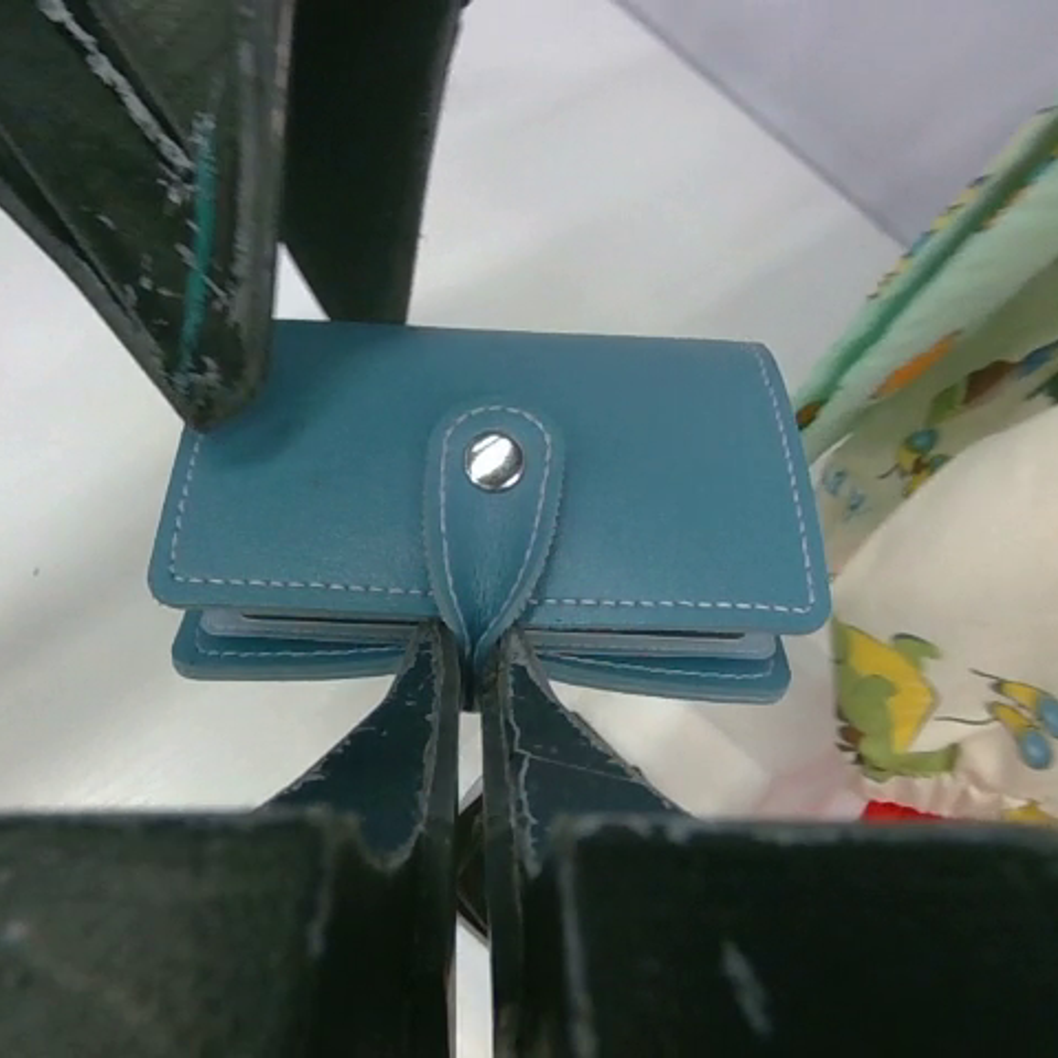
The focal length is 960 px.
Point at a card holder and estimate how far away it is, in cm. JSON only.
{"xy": [479, 479], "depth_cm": 14.1}
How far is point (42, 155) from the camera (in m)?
0.128
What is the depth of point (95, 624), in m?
0.380
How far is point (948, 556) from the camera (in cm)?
22.9
